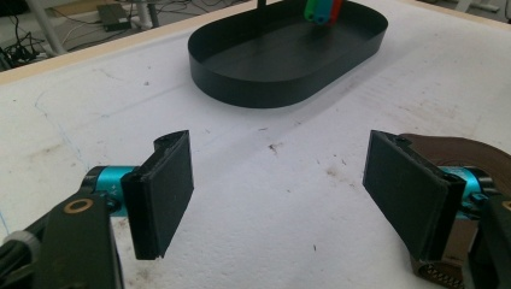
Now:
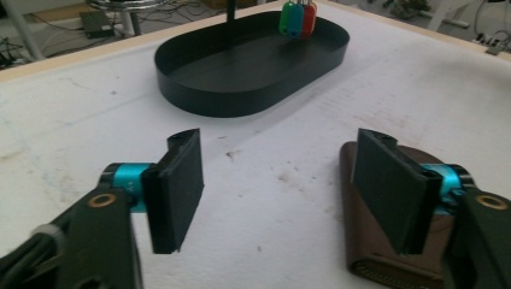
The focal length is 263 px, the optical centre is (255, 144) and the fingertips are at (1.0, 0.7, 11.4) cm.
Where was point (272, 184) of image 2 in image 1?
[321, 179]
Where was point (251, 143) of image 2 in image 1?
[293, 135]
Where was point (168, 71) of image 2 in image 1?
[202, 59]
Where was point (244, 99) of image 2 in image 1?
[280, 89]
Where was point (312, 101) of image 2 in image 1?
[353, 91]
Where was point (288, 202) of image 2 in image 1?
[340, 198]
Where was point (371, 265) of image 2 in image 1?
[445, 269]
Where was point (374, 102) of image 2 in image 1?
[418, 92]
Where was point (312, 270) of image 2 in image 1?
[374, 271]
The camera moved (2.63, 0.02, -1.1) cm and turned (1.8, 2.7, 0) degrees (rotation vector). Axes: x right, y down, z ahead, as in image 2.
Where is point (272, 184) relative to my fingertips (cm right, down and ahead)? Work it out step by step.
Same point in image 1: (321, 179)
Lens distortion: small
Corrected for the turn = (321, 179) rotated by (-1.8, -2.7, 0) degrees = (308, 187)
Shift in x = 308 - 272 = 36 px
Pixels from centre = 308 - 255 = 53 px
Depth = (focal length × move right - pixels from centre × move ahead) / shift = (263 × 2.63 - 53 × (-1.1)) / 36 = (691.69 - (-58.3)) / 36 = 749.99 / 36 = 20.8 cm
Right of the camera = (x - centre x) × depth / focal length = (272 - 255) × 20.8 / 263 = 1.3 cm
Down from the camera = (y - centre y) × depth / focal length = (184 - 144) × 20.8 / 263 = 3.2 cm
From the fingertips = (right, down, depth) - fingertips = (1.3, 3.2, 20.8) - (1.0, 0.7, 11.4) = (0.3, 2.5, 9.4) cm
Between the fingers? no
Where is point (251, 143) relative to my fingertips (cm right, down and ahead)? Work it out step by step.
Same point in image 1: (293, 135)
Lens distortion: small
Corrected for the turn = (293, 135) rotated by (-1.8, -2.7, 0) degrees = (280, 143)
Shift in x = 280 - 251 = 29 px
Pixels from centre = 280 - 255 = 25 px
Depth = (focal length × move right - pixels from centre × move ahead) / shift = (263 × 2.63 - 25 × (-1.1)) / 29 = (691.69 - (-27.5)) / 29 = 719.19 / 29 = 24.8 cm
Right of the camera = (x - centre x) × depth / focal length = (251 - 255) × 24.8 / 263 = -0.4 cm
Down from the camera = (y - centre y) × depth / focal length = (143 - 144) × 24.8 / 263 = -0.1 cm
From the fingertips = (right, down, depth) - fingertips = (-0.4, -0.1, 24.8) - (1.0, 0.7, 11.4) = (-1.4, -0.8, 13.4) cm
Between the fingers? no
